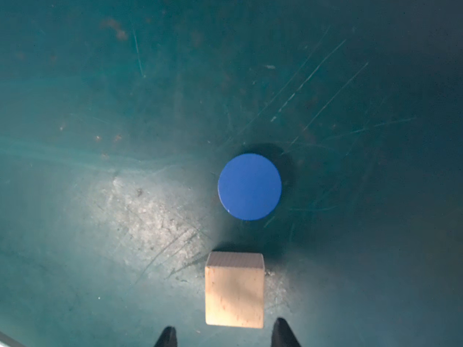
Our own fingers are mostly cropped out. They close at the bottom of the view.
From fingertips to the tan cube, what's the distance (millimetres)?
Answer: 31mm.
